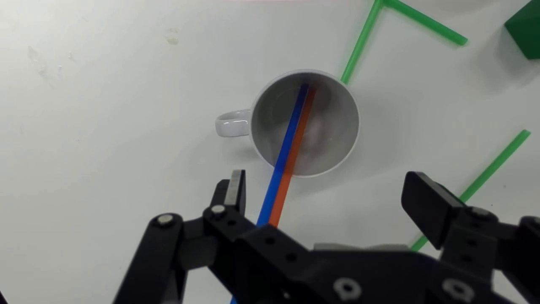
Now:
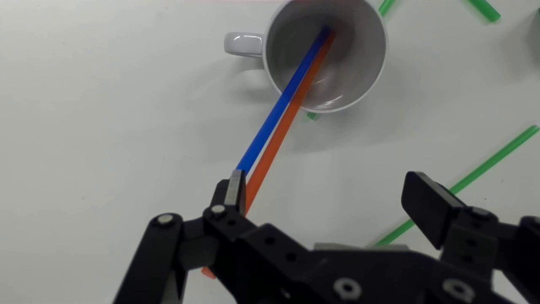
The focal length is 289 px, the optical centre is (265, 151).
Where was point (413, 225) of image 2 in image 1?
[427, 241]
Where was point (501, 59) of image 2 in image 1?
[479, 76]
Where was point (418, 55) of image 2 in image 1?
[398, 88]
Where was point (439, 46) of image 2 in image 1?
[416, 76]
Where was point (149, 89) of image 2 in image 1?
[158, 165]
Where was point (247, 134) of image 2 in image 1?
[254, 187]
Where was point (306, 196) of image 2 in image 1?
[320, 233]
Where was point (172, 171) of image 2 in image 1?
hidden
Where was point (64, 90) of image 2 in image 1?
[85, 180]
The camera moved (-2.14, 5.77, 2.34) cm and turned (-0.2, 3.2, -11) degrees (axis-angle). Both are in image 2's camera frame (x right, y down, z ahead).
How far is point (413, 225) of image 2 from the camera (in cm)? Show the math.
Same point in image 1: (427, 241)
Lens distortion: small
With the camera's turn undone = (427, 241) rotated by (0.2, -3.2, 11) degrees = (387, 264)
Disparity in y = 264 - 225 = 39 px
Pixels from centre = 264 - 151 = 113 px
Depth = (focal length * move down - pixels from centre * move ahead) / disparity = (289 * 5.77 - 113 * 2.34) / 39 = (1667.53 - 264.42) / 39 = 1403.11 / 39 = 36.0 cm
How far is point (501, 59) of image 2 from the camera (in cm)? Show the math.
Same point in image 1: (479, 76)
Lens distortion: small
With the camera's turn undone = (479, 76) rotated by (0.2, -3.2, 11) degrees = (465, 117)
Disparity in y = 117 - 59 = 58 px
Pixels from centre = 117 - 151 = -34 px
Depth = (focal length * move down - pixels from centre * move ahead) / disparity = (289 * 5.77 - (-34) * 2.34) / 58 = (1667.53 - (-79.56)) / 58 = 1747.09 / 58 = 30.1 cm
